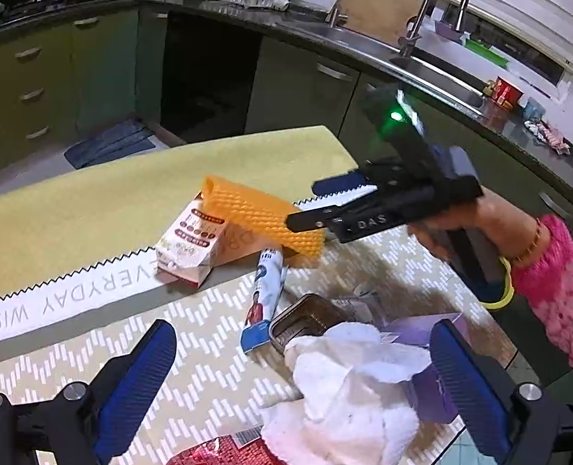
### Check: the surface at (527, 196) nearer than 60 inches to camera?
yes

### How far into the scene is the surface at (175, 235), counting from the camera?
around 12.6 inches

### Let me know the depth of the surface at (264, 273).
around 12.6 inches

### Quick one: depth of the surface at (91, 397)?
around 2.7 inches

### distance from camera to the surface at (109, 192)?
around 14.5 inches

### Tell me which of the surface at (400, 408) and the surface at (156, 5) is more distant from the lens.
the surface at (156, 5)

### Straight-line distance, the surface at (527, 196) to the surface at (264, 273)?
around 34.0 inches

